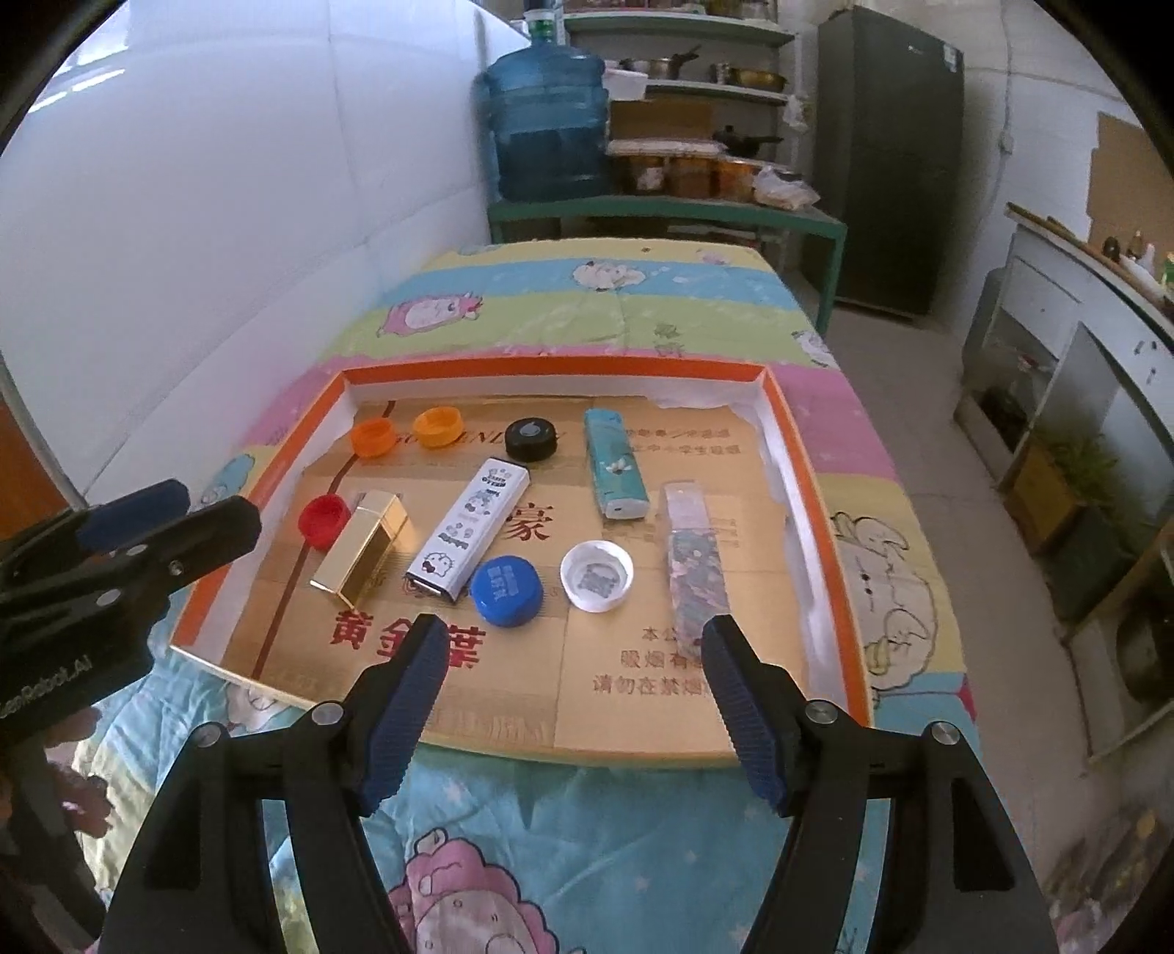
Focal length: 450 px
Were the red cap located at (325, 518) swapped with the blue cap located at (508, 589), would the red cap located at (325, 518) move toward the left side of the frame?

No

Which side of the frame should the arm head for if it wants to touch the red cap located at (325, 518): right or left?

Left

